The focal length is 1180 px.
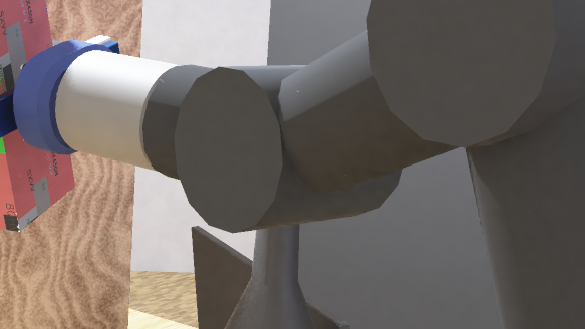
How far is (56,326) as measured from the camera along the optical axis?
0.930 metres

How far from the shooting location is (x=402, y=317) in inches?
64.48

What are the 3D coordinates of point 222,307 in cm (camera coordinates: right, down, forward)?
(-6.3, 12.9, 106.7)

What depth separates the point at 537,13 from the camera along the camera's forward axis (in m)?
0.367

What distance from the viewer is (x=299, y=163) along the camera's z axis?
0.526m

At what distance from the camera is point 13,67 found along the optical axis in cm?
67.6

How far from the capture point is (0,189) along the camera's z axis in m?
0.692

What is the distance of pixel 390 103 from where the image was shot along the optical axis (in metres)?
0.412

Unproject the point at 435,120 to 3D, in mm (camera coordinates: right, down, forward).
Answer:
(48, -15, 399)

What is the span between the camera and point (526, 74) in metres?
0.371

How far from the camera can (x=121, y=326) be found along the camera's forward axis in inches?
38.19
